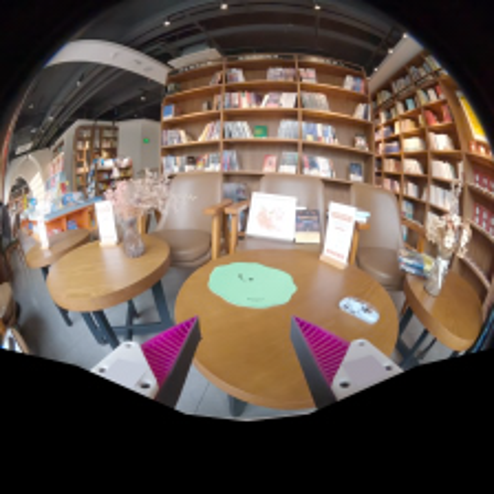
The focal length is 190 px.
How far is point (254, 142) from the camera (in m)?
2.047
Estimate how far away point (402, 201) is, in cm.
235.4
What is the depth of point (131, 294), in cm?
48.9
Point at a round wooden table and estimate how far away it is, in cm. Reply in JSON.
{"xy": [243, 342], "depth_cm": 34.5}
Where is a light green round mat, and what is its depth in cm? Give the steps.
Pixel: (252, 283)
Endpoints: (208, 285), (294, 285)
Size in pixels = 294 − 208 = 86 px
True size ≈ 24.5 cm
Depth = focal length × true size ÷ size in pixels = 190 × 24.5 ÷ 86 = 54.1 cm
